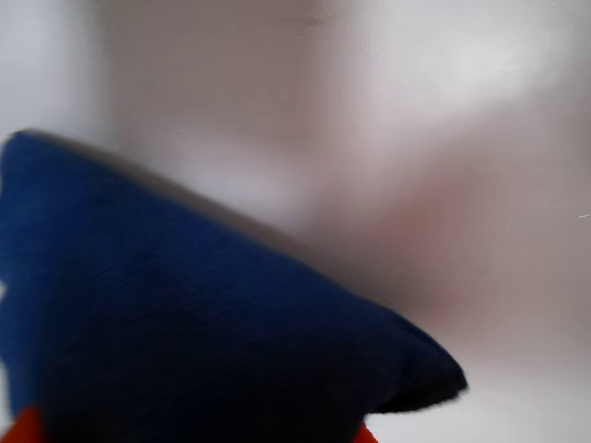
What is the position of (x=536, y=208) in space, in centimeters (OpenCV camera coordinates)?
(4.9, -0.4, 6.4)

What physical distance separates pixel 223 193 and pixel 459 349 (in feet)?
0.233

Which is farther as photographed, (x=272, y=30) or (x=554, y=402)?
(x=554, y=402)

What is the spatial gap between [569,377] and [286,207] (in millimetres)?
86

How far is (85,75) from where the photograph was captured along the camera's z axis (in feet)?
0.217

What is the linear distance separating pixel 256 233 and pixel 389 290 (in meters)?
0.035

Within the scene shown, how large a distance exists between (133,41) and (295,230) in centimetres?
5.0

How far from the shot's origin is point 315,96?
0.061 m

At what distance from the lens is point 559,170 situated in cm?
6.0

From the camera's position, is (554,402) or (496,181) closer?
(496,181)

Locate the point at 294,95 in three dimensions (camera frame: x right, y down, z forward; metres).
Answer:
(0.000, -0.025, 0.062)

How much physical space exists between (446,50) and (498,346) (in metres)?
0.070

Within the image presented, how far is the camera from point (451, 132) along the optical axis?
2.38 inches

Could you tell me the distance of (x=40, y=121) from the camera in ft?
0.236

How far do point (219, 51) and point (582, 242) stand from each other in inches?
3.24

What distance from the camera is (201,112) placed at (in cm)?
6.6

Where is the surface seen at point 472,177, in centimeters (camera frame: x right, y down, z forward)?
(3.5, -1.0, 6.4)

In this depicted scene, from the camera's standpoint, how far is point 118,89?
6.6 centimetres

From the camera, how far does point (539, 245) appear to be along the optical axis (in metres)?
0.068

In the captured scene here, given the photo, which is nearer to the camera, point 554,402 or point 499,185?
point 499,185

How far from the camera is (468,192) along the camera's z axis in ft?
0.213
